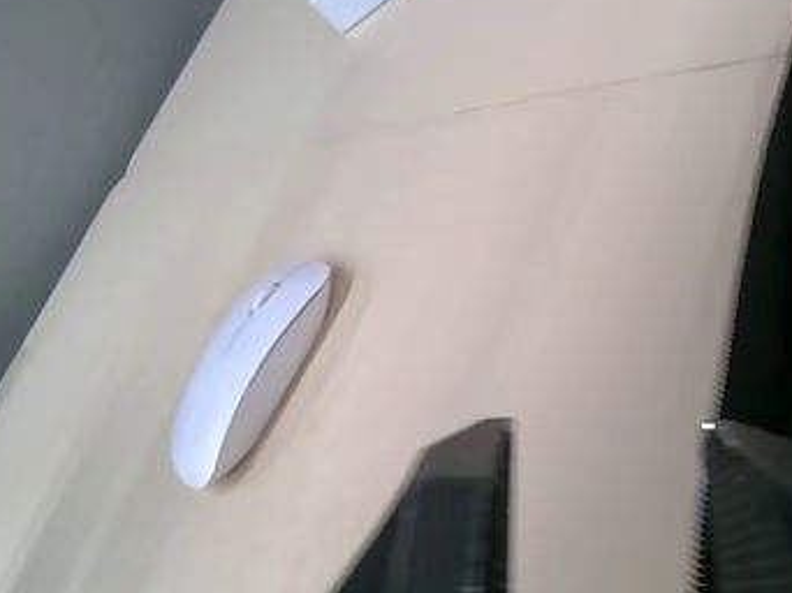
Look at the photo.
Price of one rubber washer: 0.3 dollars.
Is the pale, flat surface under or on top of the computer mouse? The pale, flat surface is under the computer mouse.
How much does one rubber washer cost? One rubber washer costs 0.3 dollars.
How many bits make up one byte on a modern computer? One byte is made up of eight bits.
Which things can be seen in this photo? A white mouse, a pale tabletop, part of a white object at the top edge, and dark gripper fingers are in view.
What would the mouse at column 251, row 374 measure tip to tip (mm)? It's 109mm long.
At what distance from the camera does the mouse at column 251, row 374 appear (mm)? The mouse at column 251, row 374 sits about 370mm away.
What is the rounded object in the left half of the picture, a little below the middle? It is a white computer mouse with a scroll wheel.
